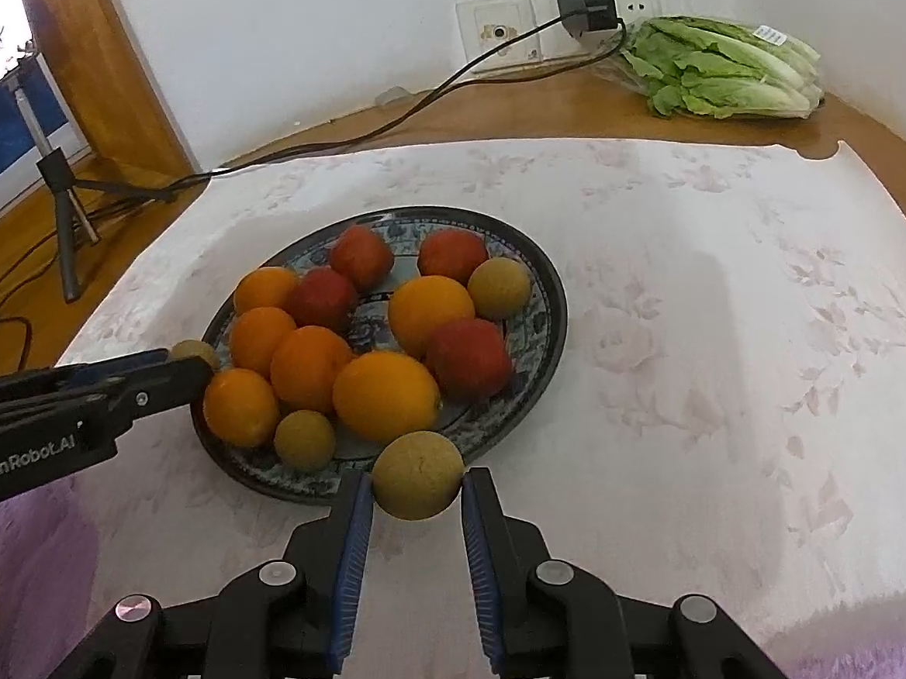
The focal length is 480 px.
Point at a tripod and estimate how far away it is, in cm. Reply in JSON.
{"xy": [53, 167], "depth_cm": 35.1}
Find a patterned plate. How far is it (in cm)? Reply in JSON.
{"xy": [536, 331], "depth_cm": 19.4}
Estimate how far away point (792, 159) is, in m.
0.255
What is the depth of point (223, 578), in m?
0.164
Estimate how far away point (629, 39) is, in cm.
34.2
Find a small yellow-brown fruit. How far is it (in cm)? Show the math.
Position in the image: (416, 477)
Edges: (396, 517), (438, 434)
Size in the image = sqrt((438 - 396)^2 + (517 - 434)^2) = 93 px
True size ≈ 2.4 cm
Depth = focal length * true size / size in the image = 480 * 2.4 / 93 = 12.4 cm
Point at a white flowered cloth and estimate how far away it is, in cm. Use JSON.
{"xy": [769, 422], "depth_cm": 15.0}
